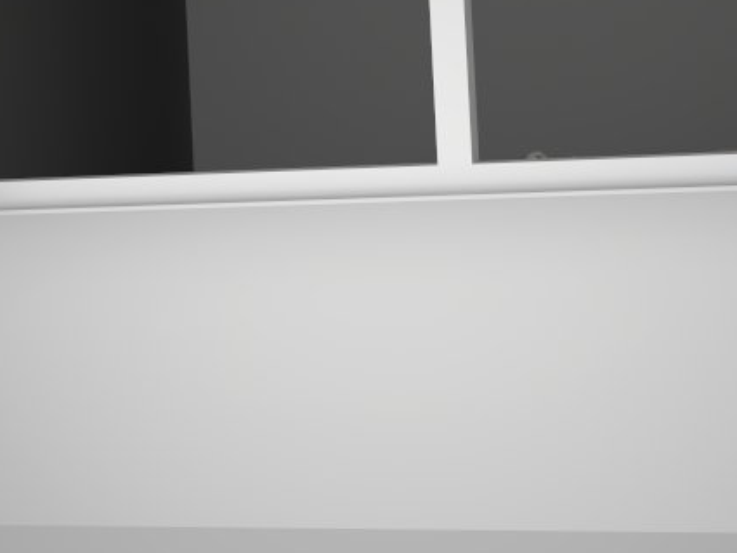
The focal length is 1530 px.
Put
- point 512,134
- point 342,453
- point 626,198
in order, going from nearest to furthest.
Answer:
1. point 626,198
2. point 342,453
3. point 512,134

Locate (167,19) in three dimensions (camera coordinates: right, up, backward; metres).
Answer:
(-1.76, 2.22, -13.18)

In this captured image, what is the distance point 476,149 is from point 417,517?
3.25 ft

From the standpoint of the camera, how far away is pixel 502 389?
3.88 m

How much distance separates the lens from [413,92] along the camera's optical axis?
9.25 meters

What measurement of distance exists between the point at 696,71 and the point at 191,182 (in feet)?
19.0

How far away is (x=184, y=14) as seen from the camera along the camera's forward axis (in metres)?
13.6

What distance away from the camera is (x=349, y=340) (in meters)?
3.95

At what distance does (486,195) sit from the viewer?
350 centimetres

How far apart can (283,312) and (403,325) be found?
0.31m

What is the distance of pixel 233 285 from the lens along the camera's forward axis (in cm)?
399

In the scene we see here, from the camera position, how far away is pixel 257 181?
3613 millimetres

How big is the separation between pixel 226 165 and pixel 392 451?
5798 millimetres

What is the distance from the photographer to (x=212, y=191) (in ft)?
11.9

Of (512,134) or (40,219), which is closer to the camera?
(40,219)

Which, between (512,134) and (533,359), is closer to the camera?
(533,359)

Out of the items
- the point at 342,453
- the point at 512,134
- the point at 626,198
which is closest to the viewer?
the point at 626,198

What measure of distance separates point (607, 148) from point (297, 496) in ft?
17.8

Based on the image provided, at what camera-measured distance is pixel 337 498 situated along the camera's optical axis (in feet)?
13.1

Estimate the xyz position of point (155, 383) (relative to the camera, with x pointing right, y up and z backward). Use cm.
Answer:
(-56, -28, -407)

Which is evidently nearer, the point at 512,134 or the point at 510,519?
the point at 510,519

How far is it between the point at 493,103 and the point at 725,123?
54.1 inches

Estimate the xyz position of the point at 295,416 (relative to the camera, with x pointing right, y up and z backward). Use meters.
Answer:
(-0.19, -0.35, -4.00)
